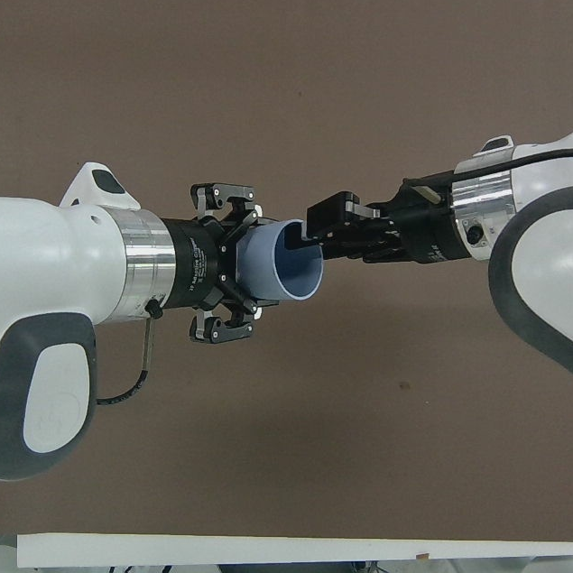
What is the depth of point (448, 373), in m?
0.840
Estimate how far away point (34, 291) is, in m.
0.372
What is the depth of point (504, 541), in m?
0.819
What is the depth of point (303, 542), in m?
0.814
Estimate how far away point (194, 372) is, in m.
0.839
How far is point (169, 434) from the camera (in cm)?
82.9
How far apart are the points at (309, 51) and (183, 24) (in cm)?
18.4
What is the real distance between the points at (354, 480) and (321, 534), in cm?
8.3
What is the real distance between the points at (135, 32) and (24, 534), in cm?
70.4
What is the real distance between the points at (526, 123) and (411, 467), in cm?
50.6
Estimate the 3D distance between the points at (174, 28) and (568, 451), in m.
0.802
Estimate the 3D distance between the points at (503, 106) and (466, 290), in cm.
26.8
